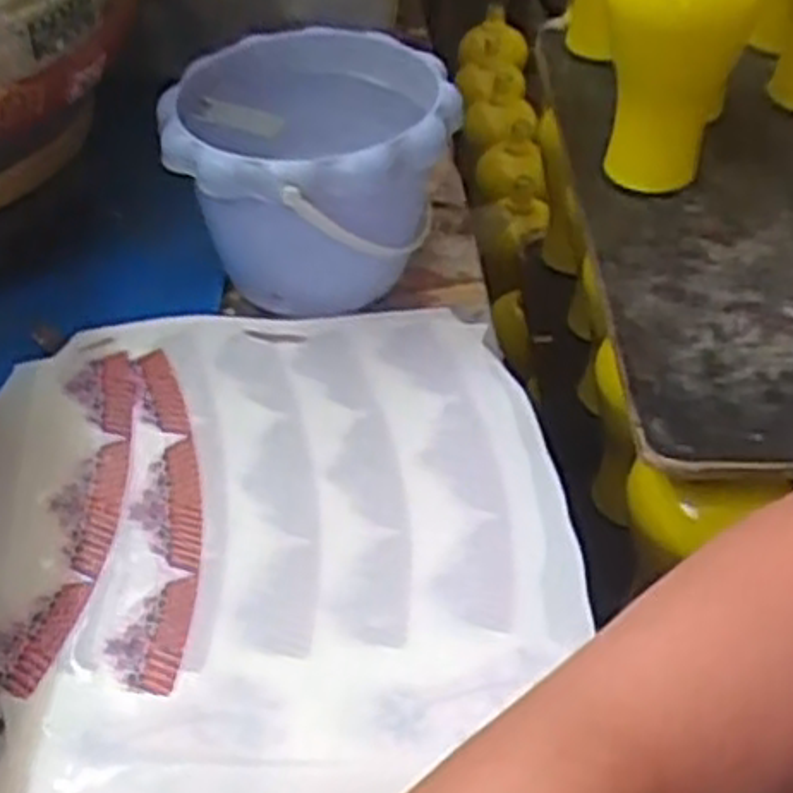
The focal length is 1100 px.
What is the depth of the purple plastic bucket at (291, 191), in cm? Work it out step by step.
Edges: (156, 118), (462, 118)
True span ≈ 17.6 cm
Apparent span = 462 - 156 = 306 px
Distance = focal length × true span / apparent span = 1100 × 17.6 / 306 = 63.3 cm
